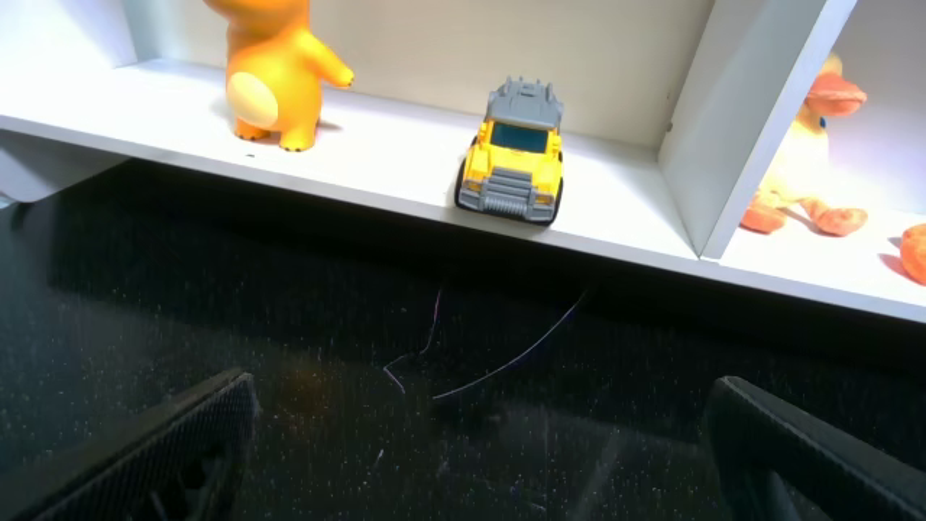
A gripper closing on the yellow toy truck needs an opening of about 5.3 centimeters.
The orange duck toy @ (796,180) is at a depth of 32.6 centimeters.
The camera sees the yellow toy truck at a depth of 26.2 centimeters.
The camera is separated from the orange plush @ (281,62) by 30.6 centimeters.
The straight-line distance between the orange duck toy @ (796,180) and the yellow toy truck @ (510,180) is 21.9 centimeters.
